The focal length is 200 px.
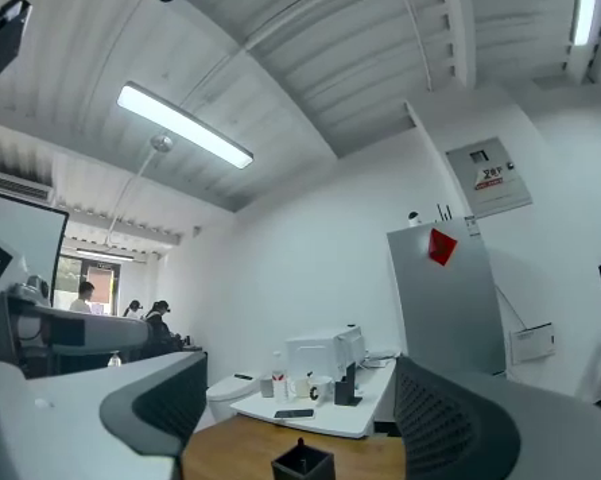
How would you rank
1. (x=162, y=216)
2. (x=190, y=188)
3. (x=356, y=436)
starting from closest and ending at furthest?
(x=356, y=436) → (x=190, y=188) → (x=162, y=216)

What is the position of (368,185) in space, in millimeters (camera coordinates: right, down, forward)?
(630, -513, 1827)

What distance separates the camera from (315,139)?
1851mm

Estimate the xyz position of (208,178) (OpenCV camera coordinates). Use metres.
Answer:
(-1.172, -0.801, 2.435)

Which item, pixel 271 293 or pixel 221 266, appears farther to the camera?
pixel 221 266

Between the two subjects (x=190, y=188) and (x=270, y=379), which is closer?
(x=270, y=379)

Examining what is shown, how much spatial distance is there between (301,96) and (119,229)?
365.6 centimetres

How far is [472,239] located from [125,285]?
6.129 m

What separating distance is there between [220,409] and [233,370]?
0.909m

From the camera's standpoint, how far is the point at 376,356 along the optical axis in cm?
117.6

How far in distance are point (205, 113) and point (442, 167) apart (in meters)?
2.016

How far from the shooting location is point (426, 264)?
0.914 m

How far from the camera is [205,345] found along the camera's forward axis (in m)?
2.660

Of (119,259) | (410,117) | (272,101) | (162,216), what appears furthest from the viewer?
(119,259)

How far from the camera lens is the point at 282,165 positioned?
7.871 feet

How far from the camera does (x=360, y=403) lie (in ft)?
1.969

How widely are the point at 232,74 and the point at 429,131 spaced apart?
1.594 meters

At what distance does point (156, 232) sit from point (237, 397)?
3.463 metres

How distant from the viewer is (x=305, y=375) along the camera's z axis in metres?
0.886

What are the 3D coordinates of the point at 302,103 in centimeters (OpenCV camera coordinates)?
(2.2, -122.3, 165.3)

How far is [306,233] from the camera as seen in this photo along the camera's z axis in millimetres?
2092

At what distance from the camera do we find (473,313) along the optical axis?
2.467ft

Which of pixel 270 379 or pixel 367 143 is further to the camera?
pixel 367 143
